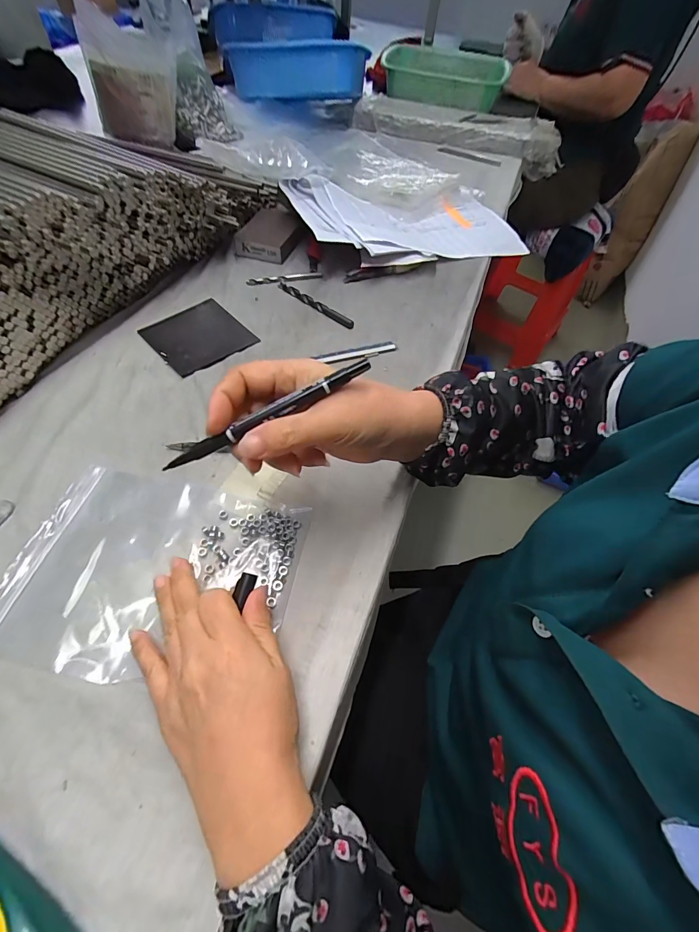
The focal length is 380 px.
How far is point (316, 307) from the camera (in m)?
0.471
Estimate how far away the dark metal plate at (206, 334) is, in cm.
43.4
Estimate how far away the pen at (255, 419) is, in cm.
21.7
